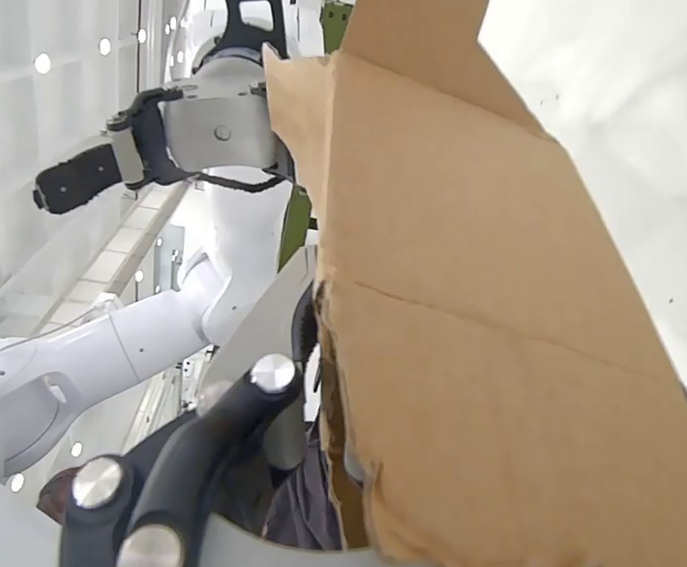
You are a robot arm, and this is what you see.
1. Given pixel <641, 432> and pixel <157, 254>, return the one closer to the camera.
pixel <641, 432>
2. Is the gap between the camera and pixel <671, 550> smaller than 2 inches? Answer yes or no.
No.
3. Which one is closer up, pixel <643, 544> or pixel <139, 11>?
pixel <643, 544>
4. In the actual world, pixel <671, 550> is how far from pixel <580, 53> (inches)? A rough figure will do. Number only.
14
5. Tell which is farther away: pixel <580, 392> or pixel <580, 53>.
pixel <580, 53>
